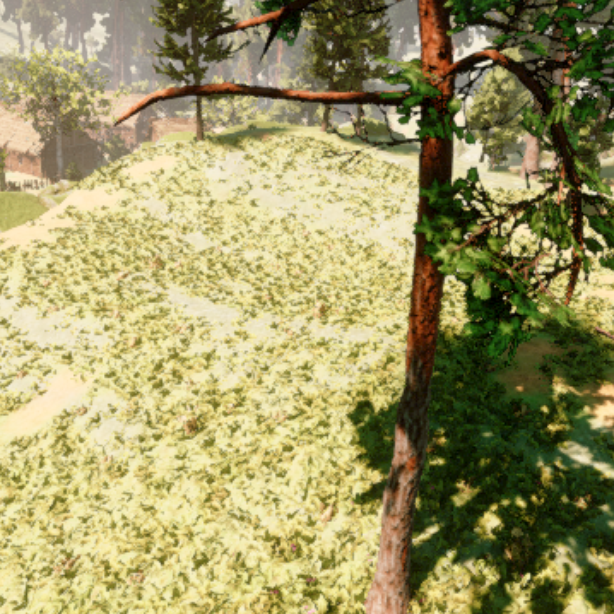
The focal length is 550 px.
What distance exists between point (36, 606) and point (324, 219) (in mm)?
22438

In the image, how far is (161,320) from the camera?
23637 millimetres

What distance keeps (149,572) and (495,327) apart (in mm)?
12447

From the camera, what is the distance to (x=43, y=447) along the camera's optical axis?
19.4 metres

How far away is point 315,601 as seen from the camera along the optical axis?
1251cm

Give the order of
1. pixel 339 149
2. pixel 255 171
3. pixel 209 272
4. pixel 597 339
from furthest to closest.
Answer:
pixel 339 149 > pixel 255 171 > pixel 209 272 > pixel 597 339

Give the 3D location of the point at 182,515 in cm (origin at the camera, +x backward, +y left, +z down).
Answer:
(-1534, 296, 510)

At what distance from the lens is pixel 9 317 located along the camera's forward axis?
2430cm

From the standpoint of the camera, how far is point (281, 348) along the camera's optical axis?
65.7ft

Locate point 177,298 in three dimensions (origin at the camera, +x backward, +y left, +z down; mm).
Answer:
(-25328, 5476, -551)

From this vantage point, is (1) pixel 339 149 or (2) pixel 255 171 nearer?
(2) pixel 255 171

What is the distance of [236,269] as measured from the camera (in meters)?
28.9

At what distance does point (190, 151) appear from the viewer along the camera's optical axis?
3610cm

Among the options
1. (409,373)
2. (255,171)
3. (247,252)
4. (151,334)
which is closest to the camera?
(409,373)

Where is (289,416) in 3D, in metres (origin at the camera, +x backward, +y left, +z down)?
(-16.97, 0.37, 3.10)

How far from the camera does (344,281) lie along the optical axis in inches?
1057

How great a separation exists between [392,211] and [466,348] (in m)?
15.6

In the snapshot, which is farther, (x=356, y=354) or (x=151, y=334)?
(x=151, y=334)

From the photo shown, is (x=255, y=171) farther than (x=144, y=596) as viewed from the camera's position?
Yes

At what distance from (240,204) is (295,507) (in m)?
22.1

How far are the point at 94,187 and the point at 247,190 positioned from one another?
8644mm

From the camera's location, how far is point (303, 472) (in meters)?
15.4

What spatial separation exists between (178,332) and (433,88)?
1899 cm
